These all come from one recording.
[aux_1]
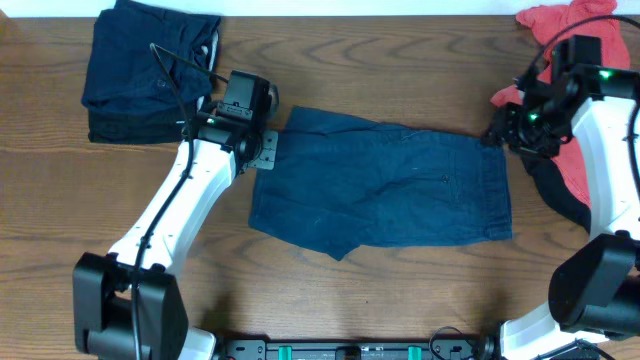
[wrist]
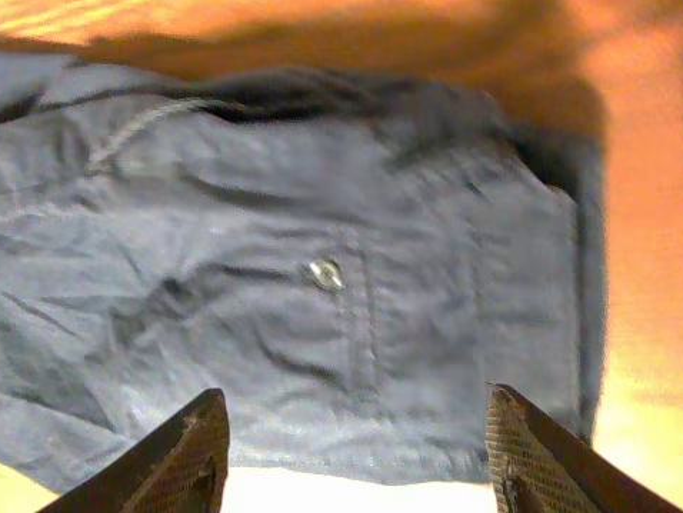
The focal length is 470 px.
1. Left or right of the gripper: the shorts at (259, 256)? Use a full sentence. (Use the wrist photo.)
To grasp the shorts at (259, 256), the jaws have to slide left.
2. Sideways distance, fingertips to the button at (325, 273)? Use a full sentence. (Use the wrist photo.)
The off-center distance of the button at (325, 273) from the gripper centerline is 16 mm to the left.
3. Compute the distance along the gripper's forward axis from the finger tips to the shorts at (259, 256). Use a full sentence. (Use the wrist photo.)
Along where the gripper points, the separation between its tips and the shorts at (259, 256) is 157 mm.
